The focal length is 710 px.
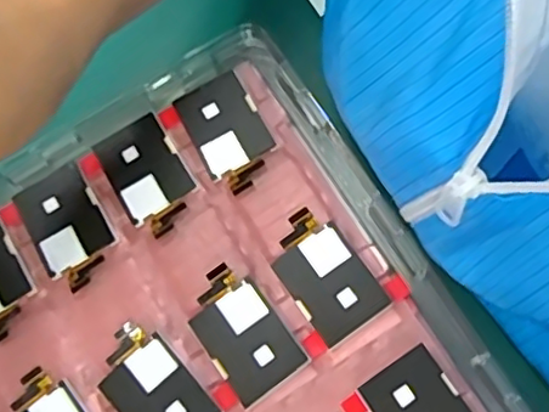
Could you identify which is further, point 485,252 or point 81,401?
point 81,401

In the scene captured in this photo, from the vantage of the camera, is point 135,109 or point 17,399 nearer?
point 17,399

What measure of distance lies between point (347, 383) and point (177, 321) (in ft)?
0.267

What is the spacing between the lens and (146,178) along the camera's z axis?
339 mm

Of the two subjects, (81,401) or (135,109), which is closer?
(81,401)

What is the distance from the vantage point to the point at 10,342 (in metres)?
0.330

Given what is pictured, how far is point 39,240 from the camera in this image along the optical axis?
33.9 centimetres

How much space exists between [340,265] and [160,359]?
0.293 ft

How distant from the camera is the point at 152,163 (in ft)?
1.121

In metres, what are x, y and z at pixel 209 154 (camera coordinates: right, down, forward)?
(-0.030, -0.024, 0.339)

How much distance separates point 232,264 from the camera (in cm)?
32.7

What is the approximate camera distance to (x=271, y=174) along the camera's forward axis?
0.337 meters

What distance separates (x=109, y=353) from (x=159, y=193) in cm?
7.6

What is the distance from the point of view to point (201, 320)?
31.9 centimetres

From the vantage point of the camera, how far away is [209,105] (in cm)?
34.5

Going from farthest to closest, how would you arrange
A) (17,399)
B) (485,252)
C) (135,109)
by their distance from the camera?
(135,109) → (17,399) → (485,252)

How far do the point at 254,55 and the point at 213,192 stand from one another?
3.16 inches

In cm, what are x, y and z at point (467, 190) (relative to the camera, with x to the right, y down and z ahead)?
(6.4, -0.5, 23.2)

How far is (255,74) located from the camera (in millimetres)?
356

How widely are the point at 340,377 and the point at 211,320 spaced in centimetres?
6.2

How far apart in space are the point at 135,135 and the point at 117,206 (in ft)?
0.116

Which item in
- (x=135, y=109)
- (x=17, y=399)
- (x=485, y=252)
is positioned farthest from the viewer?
(x=135, y=109)

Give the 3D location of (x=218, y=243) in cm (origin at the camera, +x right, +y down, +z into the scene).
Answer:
(-2.6, 1.7, 33.1)
